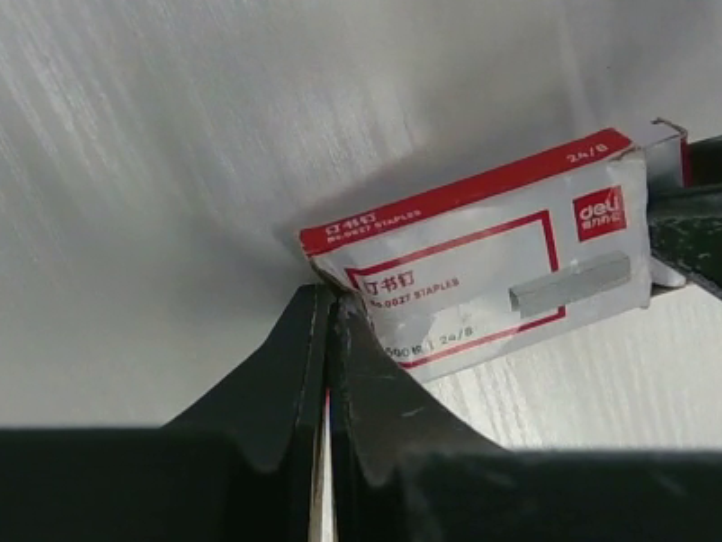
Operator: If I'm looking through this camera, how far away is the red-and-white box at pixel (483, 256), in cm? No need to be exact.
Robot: 14 centimetres
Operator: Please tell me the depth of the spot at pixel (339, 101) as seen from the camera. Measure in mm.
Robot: 134 millimetres
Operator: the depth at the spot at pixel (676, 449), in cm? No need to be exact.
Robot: 22 centimetres
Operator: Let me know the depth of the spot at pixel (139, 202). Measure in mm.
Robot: 127 millimetres
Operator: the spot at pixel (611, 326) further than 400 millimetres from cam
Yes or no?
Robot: no
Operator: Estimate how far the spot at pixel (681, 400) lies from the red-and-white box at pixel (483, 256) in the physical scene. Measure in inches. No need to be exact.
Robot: 4 inches
